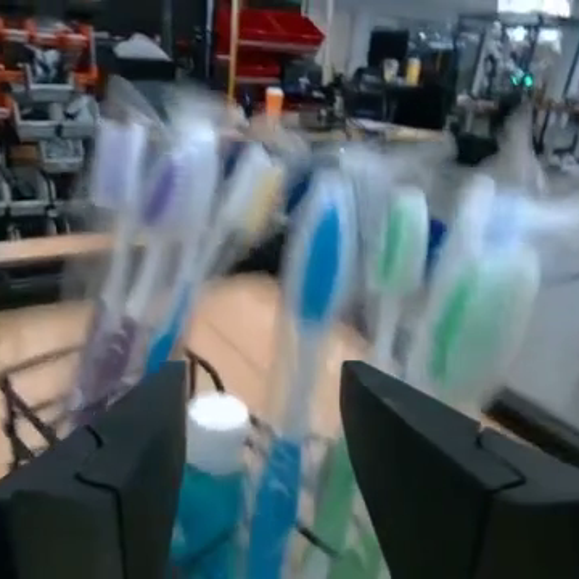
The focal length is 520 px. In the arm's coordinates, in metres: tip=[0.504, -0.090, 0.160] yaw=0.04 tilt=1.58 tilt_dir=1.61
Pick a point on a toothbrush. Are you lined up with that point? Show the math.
Toothbrush: pixel (319, 254)
Spot straight below the gripper: below the picture
Offset right in the picture ≈ 0.009 m
Offset up in the picture ≈ 0.002 m
Picture right, in the arm's axes = (cos(yaw), sin(yaw)) = (cos(0.04), sin(0.04)) = (0.999, 0.040)
Picture up, in the arm's axes = (-sin(yaw), cos(yaw)) = (-0.040, 0.999)
Move = offset right × picture right + offset up × picture up = 0.009 × (0.999, 0.040) + 0.002 × (-0.040, 0.999) = (0.009, 0.002) m
Target = tip + move = (0.504, -0.090) + (0.009, 0.002) = (0.513, -0.088) m
Distance to move = √(0.009² + 0.002²) = 0.009 m
Lined up (within 0.02 m)? 0.009 < 0.02, so yes
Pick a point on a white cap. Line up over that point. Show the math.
White cap: pixel (216, 415)
Spot straight below the gripper: below the picture
Offset right in the picture ≈ -0.009 m
Offset up in the picture ≈ 0.060 m
Picture right, in the arm's axes = (cos(yaw), sin(yaw)) = (cos(0.04), sin(0.04)) = (0.999, 0.040)
Picture up, in the arm's axes = (-sin(yaw), cos(yaw)) = (-0.040, 0.999)
Move = offset right × picture right + offset up × picture up = -0.009 × (0.999, 0.040) + 0.060 × (-0.040, 0.999) = (-0.011, 0.060) m
Target = tip + move = (0.504, -0.090) + (-0.011, 0.060) = (0.493, -0.030) m
Distance to move = √((-0.011)² + 0.060²) = 0.061 m
Lined up before the move (within 0.02 m)? 0.061 ≥ 0.02, so no
